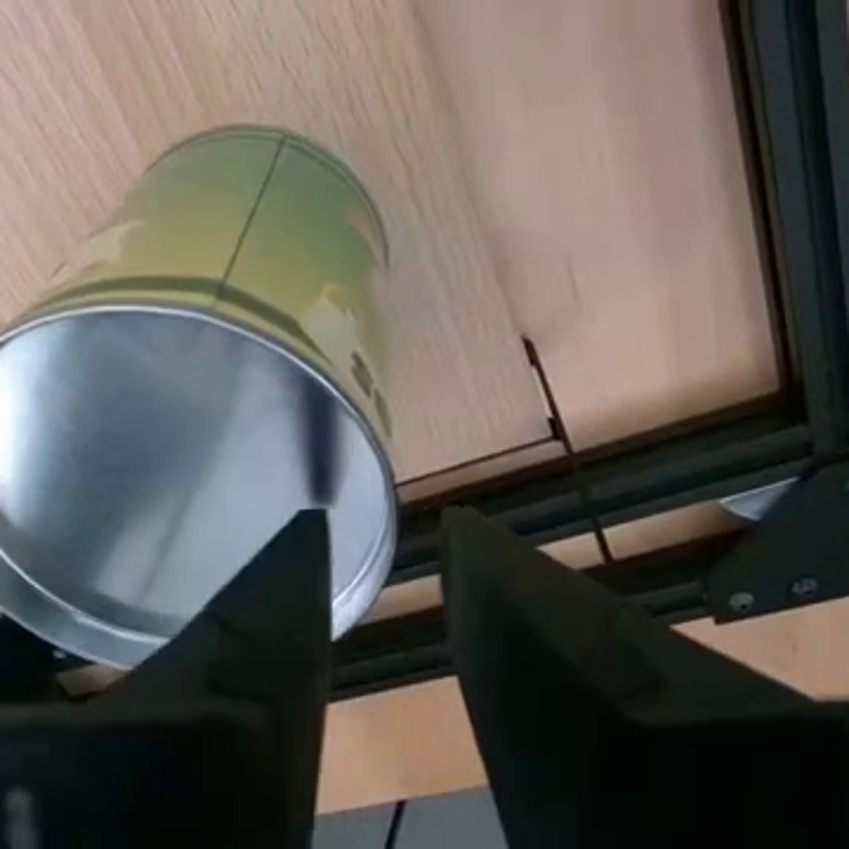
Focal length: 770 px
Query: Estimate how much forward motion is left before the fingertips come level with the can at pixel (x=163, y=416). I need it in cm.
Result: Approximately 1.6 cm.
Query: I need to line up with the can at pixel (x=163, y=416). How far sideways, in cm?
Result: It comes to 3.4 cm to the left.
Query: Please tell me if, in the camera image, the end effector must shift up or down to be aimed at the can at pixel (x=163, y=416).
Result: It's up.
